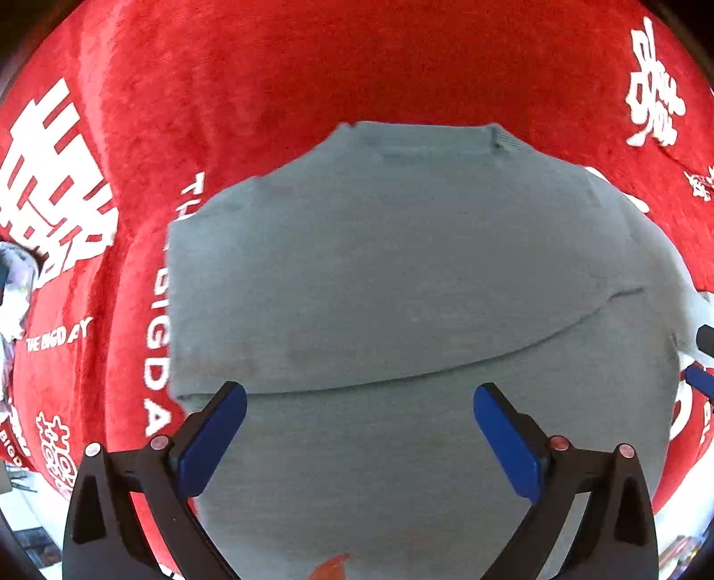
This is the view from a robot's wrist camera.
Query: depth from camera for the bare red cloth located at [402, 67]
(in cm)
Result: 15.8 cm
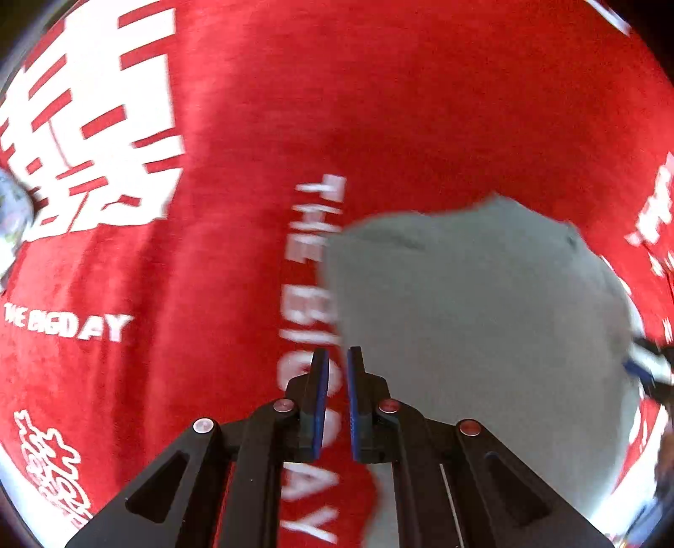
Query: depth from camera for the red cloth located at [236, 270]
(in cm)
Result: 20.3 cm
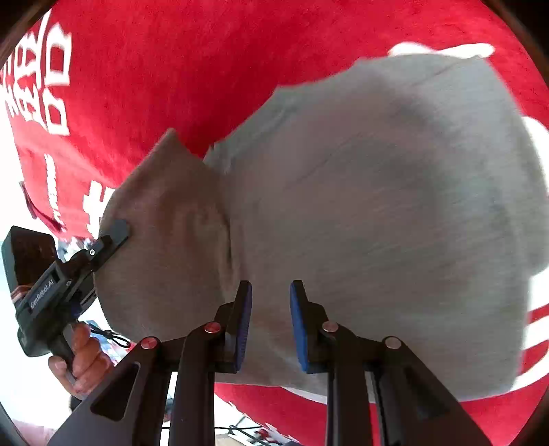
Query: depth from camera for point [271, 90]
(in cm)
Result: 20.2 cm
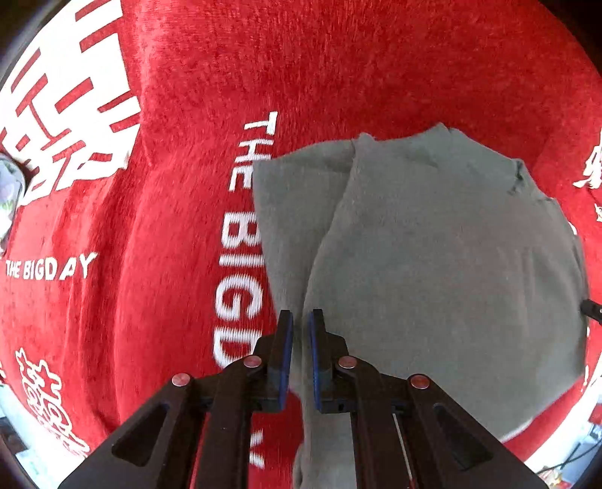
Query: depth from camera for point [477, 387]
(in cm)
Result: 12.5 cm
